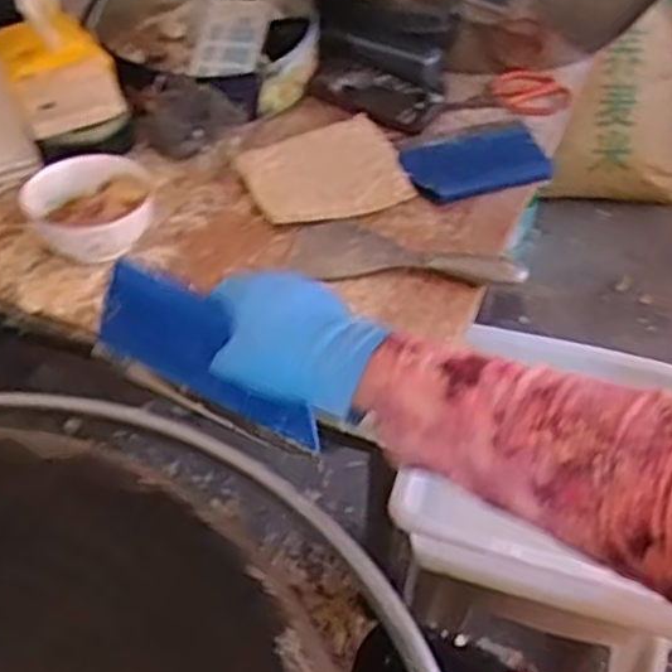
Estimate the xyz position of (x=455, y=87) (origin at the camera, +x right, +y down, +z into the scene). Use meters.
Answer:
(0.148, -0.307, 1.065)

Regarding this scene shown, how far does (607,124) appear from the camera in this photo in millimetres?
1765

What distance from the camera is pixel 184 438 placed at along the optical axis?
0.683 metres

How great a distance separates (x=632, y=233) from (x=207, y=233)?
1235 millimetres

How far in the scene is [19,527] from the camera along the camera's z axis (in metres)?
0.584

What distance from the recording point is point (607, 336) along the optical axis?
1.613 meters

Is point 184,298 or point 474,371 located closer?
point 474,371

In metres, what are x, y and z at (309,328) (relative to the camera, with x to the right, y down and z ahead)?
(-0.015, -0.004, 0.497)

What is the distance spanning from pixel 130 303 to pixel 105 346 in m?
0.081

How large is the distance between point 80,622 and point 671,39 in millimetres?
1624

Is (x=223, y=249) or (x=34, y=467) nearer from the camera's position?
(x=34, y=467)

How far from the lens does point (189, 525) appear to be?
22.65 inches

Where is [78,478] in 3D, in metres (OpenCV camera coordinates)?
(-0.184, 0.102, 0.606)

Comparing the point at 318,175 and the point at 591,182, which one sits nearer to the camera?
the point at 318,175

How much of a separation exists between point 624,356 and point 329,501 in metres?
0.548

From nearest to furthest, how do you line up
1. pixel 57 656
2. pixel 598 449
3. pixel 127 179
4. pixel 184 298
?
pixel 598 449 < pixel 57 656 < pixel 184 298 < pixel 127 179

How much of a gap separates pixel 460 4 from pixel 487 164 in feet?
0.886

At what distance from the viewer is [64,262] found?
0.809 metres

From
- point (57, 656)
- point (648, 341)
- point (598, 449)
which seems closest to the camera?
point (598, 449)

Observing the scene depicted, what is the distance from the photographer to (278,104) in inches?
39.95

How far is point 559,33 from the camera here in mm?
1089

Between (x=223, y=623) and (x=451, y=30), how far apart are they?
2.694 ft

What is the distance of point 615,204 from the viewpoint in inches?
72.78
